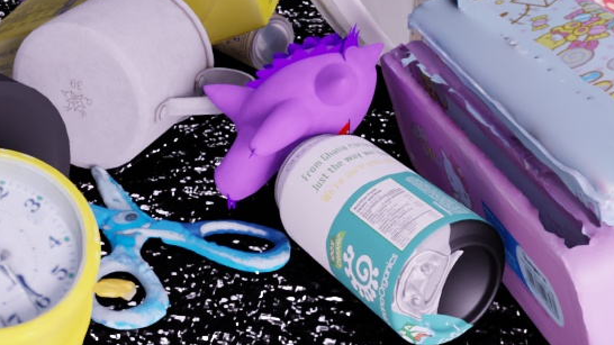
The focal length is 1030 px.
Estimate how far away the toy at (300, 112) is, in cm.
48.9
